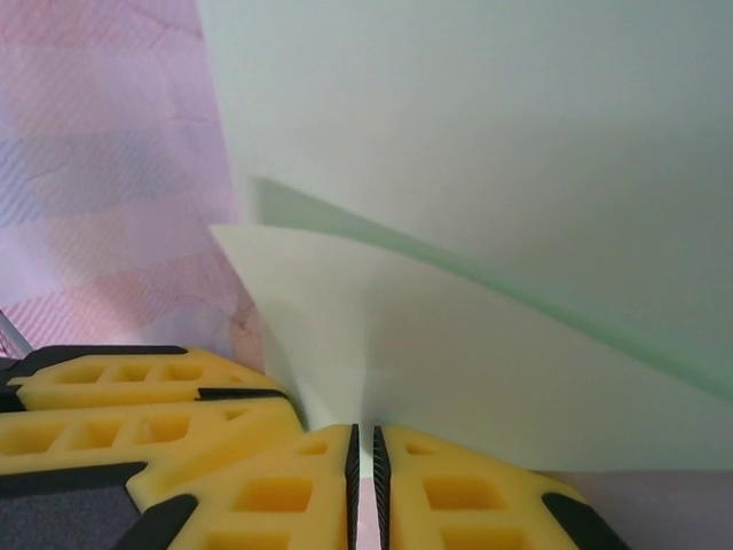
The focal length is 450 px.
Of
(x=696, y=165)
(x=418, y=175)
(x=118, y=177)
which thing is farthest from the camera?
(x=118, y=177)

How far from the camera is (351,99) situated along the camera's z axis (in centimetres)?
7.2

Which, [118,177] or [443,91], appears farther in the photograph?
[118,177]

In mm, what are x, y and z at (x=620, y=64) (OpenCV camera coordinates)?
(27, -22, 47)

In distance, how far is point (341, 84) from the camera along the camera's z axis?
0.07 meters

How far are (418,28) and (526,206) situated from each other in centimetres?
2.8

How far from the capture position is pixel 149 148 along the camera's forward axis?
12.2 centimetres

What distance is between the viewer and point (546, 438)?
0.07 metres

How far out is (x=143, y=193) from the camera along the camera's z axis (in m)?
0.13

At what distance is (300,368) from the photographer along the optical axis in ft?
0.34

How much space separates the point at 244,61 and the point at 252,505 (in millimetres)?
79

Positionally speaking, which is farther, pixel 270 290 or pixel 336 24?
pixel 270 290

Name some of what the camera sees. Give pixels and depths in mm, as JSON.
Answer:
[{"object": "paper", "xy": [482, 172], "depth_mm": 61}]

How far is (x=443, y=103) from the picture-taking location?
6.2 centimetres

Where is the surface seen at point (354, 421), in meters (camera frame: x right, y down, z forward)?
(-0.001, 0.031, 0.097)

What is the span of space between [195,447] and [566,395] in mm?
67

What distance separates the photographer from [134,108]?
0.12m

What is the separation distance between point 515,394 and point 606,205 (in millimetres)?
31
